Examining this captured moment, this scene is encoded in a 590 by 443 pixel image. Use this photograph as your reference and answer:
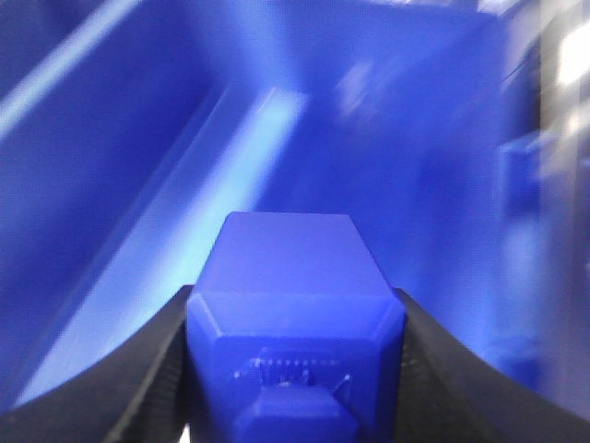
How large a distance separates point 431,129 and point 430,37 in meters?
0.115

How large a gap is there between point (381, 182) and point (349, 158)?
0.153ft

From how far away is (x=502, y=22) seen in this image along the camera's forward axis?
1.328ft

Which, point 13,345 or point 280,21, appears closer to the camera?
point 13,345

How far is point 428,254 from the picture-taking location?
0.436 meters

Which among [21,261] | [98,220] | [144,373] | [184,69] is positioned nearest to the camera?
[144,373]

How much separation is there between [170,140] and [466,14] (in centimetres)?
32.5

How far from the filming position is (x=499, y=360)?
288 millimetres

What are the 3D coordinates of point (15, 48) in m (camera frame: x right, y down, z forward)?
(-0.296, -0.167, 0.487)

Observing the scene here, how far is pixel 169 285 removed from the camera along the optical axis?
16.81 inches

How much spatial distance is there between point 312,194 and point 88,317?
0.800ft

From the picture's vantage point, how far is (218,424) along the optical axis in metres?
0.093

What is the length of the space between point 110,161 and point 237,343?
38.2 centimetres

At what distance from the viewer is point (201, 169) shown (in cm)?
50.8

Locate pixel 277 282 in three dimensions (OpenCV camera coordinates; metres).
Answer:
(-0.004, 0.017, 0.102)

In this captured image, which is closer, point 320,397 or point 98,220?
point 320,397

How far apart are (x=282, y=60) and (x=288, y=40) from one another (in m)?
0.029

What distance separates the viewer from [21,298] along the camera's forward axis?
1.225 ft

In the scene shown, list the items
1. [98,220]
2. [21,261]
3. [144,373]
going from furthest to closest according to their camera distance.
[98,220]
[21,261]
[144,373]

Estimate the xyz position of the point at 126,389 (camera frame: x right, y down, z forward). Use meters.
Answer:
(-0.026, 0.029, 0.072)

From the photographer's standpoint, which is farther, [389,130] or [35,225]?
[389,130]

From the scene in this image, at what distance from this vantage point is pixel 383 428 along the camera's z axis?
0.097 m

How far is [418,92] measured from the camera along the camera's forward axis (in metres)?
0.490
